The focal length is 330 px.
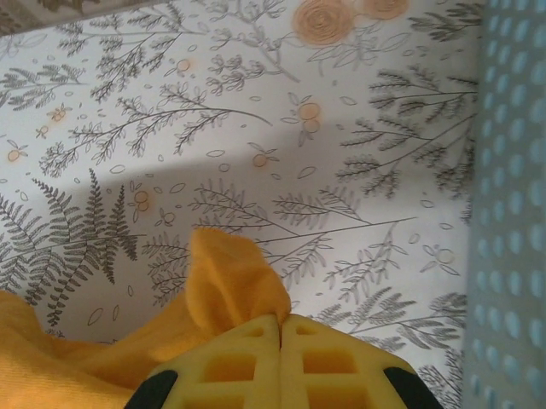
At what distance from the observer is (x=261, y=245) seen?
19.2 centimetres

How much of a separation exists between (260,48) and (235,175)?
8.9cm

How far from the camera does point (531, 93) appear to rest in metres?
0.121

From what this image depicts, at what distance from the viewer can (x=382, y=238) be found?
0.182 meters

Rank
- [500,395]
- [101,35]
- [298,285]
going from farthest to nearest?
[101,35] > [298,285] > [500,395]

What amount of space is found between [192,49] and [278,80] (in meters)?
0.067

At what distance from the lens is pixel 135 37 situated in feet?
0.777

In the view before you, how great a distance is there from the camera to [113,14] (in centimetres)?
24.5

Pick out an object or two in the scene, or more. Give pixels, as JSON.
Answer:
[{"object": "shirt", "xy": [229, 277]}]

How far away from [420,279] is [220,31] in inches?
7.93

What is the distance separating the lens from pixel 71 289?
204 mm

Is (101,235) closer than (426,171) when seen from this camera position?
No

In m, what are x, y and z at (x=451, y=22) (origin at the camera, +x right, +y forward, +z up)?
(0.108, 0.202, 0.112)

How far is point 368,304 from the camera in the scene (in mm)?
176

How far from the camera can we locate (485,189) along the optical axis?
15.5cm

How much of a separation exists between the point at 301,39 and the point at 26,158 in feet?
0.673

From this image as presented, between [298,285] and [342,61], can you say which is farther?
[342,61]

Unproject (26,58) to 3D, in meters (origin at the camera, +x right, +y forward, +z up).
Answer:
(-0.188, 0.248, 0.110)
